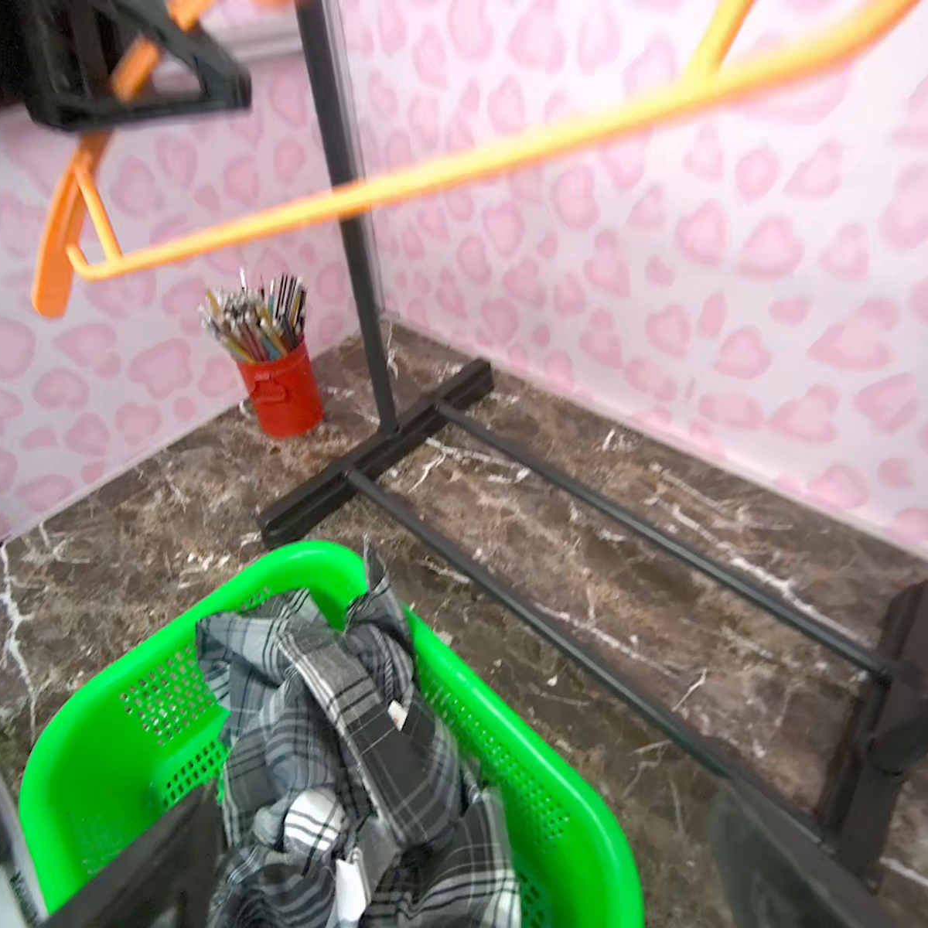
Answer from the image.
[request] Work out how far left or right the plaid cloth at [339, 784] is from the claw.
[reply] Looks like 7.3 cm left.
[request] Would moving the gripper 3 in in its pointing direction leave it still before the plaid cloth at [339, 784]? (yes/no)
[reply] yes
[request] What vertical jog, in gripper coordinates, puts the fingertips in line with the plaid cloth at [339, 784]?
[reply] It's 19.5 cm down.
